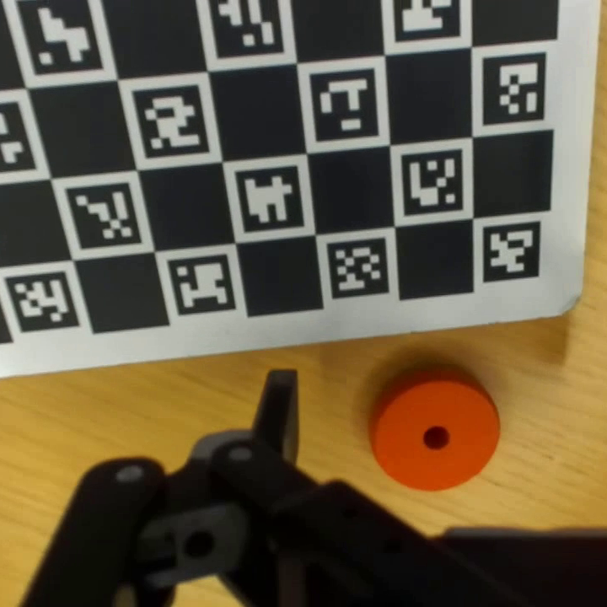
### Suppose a camera move to centre the orange disc is too large. Which side of centre will the orange disc end up on, right or left?
left

### Would swinging the camera left bring the checkered board near <131, 179> closer to the middle of the image?
yes

### From the middle of the image, which direction, left or right, should a sideways sweep go so that it meets the orange disc on its way to the border?
right

